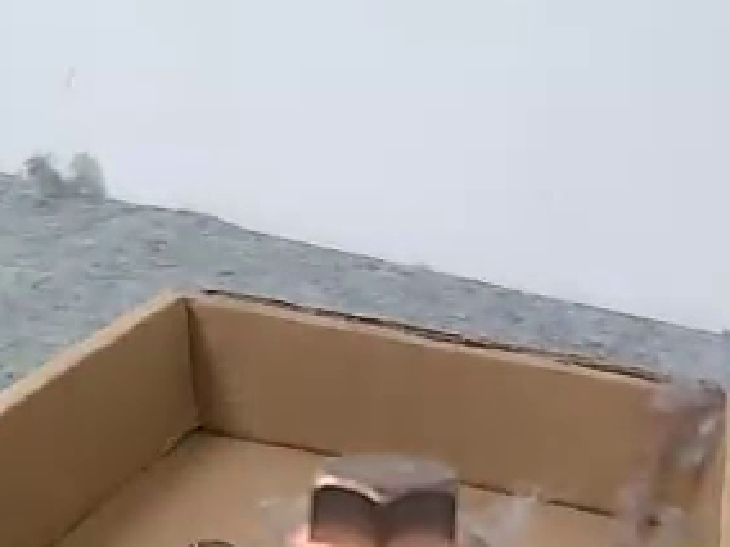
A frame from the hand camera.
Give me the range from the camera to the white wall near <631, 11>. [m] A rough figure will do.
The camera is 0.45 m from the white wall near <631, 11>.
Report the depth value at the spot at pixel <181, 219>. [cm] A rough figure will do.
55 cm, roughly.
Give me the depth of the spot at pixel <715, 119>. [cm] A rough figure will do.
Looks like 45 cm.
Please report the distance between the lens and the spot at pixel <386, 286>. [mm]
Close to 493 mm.
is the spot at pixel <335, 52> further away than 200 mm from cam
Yes.
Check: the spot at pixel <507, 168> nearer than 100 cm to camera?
Yes.
